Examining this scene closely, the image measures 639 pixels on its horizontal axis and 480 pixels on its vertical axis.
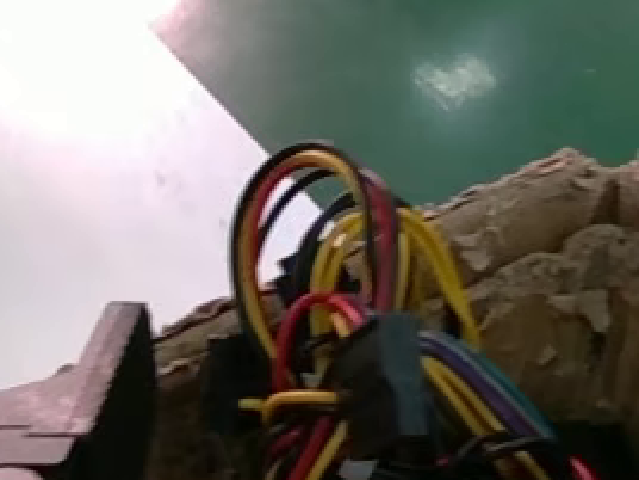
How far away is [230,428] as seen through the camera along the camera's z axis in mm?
186

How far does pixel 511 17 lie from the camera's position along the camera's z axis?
207.7 cm

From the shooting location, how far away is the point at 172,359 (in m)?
0.185

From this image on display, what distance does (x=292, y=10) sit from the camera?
6.926 feet

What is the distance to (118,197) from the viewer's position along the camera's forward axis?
63.9 cm

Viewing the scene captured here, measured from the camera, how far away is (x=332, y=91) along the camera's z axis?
1913 mm

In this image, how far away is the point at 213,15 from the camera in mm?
2107

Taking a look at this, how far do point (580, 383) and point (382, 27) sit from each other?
73.67 inches

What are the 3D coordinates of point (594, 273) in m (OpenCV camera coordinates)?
(0.061, 0.008, 0.227)

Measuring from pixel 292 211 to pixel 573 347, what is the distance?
40.3 cm

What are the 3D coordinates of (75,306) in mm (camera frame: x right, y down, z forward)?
(-133, 37, 575)

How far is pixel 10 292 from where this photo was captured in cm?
58.4

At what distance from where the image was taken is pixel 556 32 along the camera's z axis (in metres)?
2.037

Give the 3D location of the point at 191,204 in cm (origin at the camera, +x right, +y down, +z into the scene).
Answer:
(-7.6, -2.1, 63.4)
